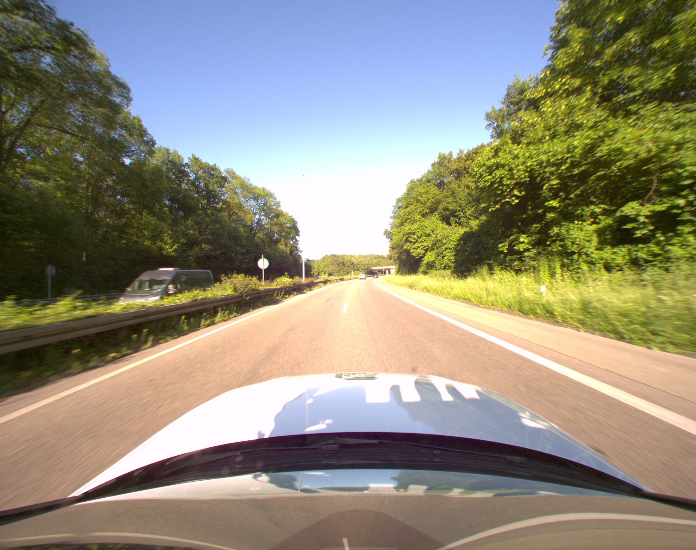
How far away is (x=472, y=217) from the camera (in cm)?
2963

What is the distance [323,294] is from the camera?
21.2 meters

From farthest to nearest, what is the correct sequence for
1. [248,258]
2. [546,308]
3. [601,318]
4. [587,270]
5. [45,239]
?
[248,258] > [45,239] > [587,270] > [546,308] > [601,318]

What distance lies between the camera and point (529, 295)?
31.6 ft

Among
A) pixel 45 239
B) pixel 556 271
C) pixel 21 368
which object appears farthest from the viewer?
pixel 45 239

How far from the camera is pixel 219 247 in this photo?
4218 centimetres

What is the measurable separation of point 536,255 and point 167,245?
1340 inches

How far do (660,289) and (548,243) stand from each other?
33.6 ft

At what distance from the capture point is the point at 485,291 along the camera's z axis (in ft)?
44.6

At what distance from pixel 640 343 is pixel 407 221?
37.7 metres

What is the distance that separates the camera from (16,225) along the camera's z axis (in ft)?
53.7

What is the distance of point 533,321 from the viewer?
8425mm

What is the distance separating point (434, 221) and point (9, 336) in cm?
3767

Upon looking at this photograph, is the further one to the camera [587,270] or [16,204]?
[16,204]

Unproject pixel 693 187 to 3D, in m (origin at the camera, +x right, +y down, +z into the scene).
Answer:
(10.32, -2.57, 7.88)

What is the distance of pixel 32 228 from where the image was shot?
17789 millimetres

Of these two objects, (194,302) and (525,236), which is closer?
(194,302)

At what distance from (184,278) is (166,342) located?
10048 millimetres

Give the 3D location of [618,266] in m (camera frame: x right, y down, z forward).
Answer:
(10.68, -0.27, 10.47)

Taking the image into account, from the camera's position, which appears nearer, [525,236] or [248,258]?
[525,236]

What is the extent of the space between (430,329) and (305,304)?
805 cm

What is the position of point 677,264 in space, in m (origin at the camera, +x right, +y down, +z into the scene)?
(10.25, -0.28, 8.24)

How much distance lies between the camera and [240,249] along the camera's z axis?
149 feet
